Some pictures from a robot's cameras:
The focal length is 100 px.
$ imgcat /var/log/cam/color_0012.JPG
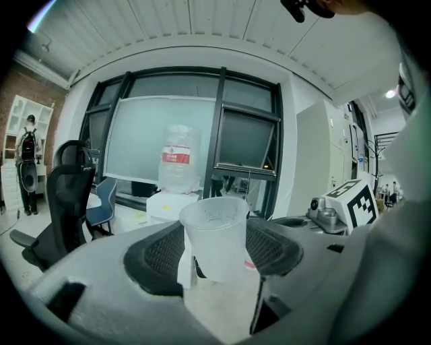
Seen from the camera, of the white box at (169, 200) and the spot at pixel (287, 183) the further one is the spot at pixel (287, 183).
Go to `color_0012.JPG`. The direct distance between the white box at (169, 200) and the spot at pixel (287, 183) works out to 48.9 inches.
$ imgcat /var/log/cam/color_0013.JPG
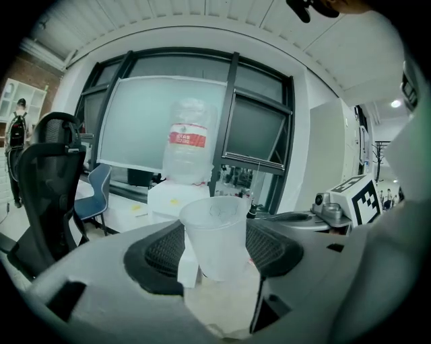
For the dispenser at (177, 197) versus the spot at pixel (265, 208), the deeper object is the spot at pixel (265, 208).
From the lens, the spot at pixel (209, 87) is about 40.2 inches away.
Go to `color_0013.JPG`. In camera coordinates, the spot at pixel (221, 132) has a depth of 39.8 inches.
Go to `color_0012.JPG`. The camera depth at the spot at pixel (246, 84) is 52.0 inches.
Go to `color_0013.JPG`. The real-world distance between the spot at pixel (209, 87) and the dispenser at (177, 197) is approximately 50.4 inches.
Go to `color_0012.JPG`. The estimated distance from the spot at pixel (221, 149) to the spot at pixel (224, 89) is 37.8 inches.
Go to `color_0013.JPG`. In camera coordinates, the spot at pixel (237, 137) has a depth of 49.2 inches.
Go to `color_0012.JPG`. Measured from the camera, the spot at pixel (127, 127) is 45.3 inches away.
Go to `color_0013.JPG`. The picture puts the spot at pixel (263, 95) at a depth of 39.6 inches.
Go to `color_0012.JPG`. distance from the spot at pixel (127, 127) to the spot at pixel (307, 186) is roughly 92.9 inches
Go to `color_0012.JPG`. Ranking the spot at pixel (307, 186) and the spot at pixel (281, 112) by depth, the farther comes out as the spot at pixel (281, 112).
